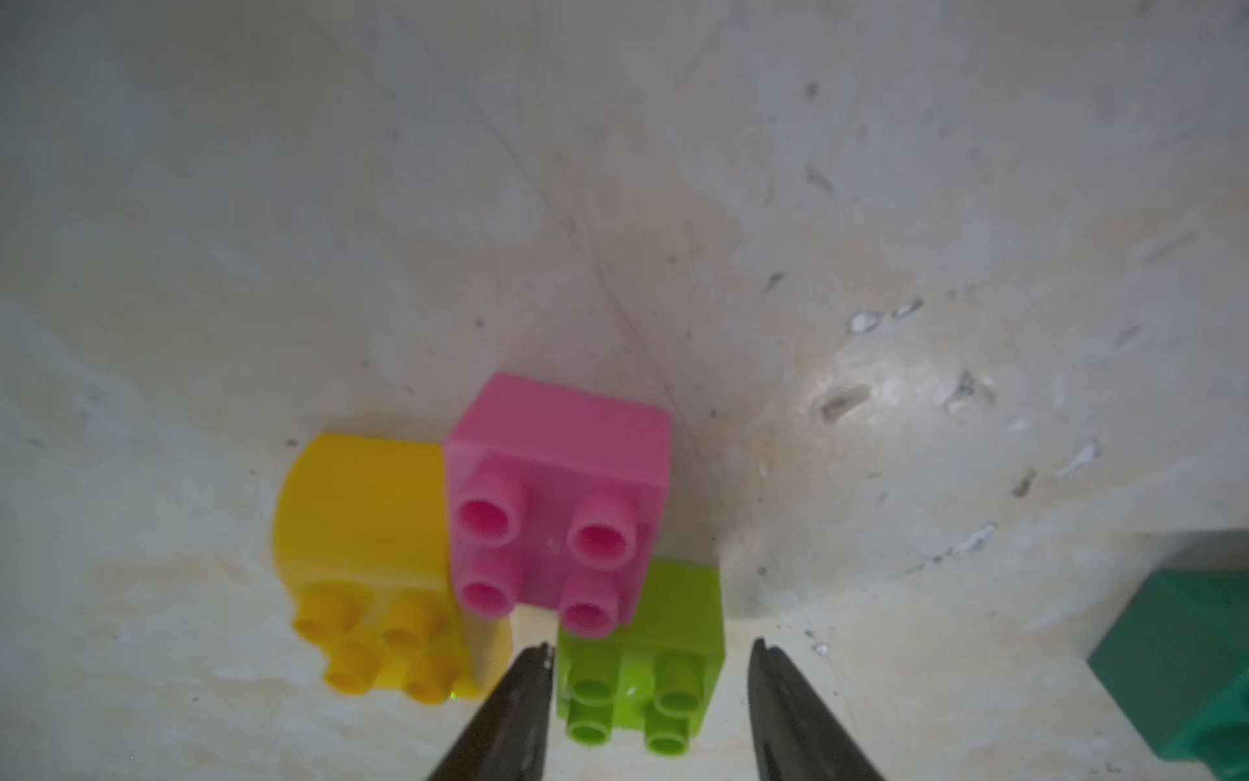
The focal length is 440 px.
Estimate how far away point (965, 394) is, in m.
0.07
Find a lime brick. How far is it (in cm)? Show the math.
Location: (643, 649)
Edge pixels: (558, 642), (721, 665)
Size in the image = √((721 - 558)² + (665 - 642)²) = 165 px
True size ≈ 3.0 cm
Depth = focal length · true size / size in the image = 440 · 3.0 / 165 = 8.0 cm
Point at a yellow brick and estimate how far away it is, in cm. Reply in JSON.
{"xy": [365, 534], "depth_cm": 7.5}
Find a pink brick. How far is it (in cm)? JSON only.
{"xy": [553, 486], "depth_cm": 6.2}
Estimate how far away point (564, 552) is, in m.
0.07
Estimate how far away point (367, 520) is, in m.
0.07
